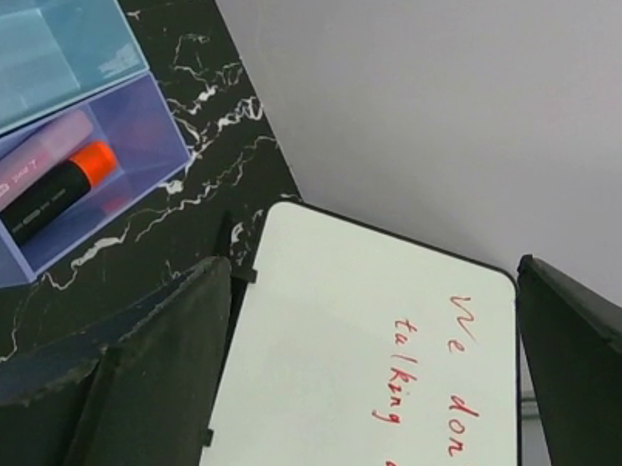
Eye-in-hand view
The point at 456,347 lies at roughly 0.610 m from the camera.
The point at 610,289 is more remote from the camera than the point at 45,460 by 0.556 m.
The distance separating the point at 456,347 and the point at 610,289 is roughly 0.185 m.
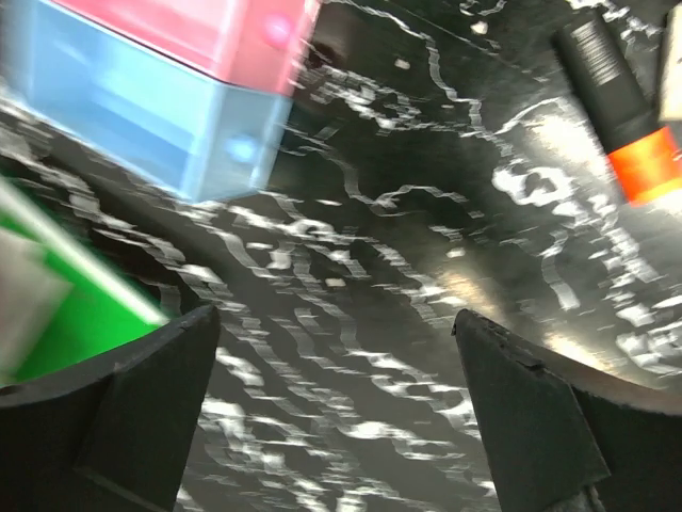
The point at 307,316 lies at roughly 0.325 m from the camera.
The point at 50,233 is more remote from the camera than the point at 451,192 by 0.128 m.
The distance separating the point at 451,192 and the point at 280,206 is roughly 0.125 m.
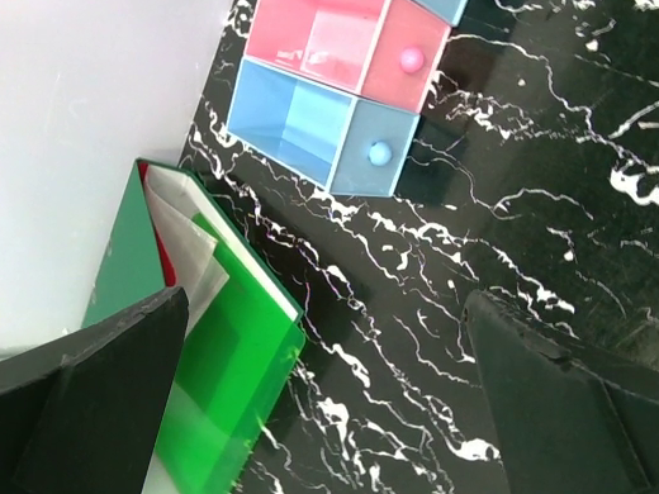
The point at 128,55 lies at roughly 0.569 m from the camera.
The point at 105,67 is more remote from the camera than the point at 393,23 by 0.228 m.
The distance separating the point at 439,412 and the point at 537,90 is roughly 0.249 m.
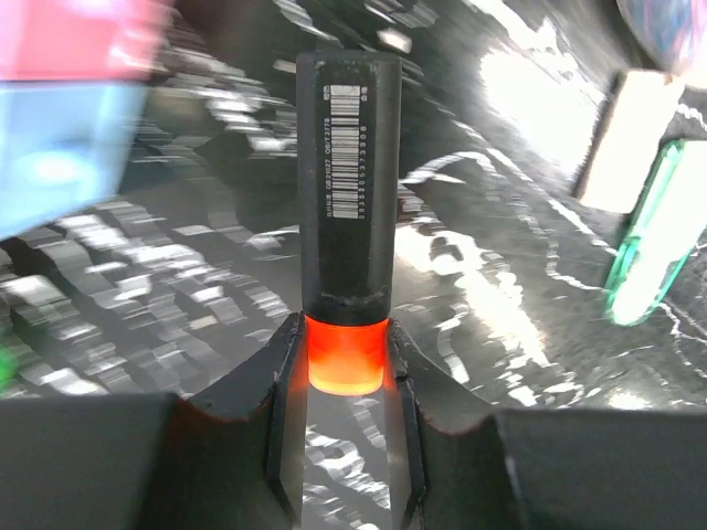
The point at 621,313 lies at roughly 0.201 m from the camera.
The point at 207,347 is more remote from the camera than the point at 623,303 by 0.069 m.
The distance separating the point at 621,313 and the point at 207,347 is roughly 0.229 m.
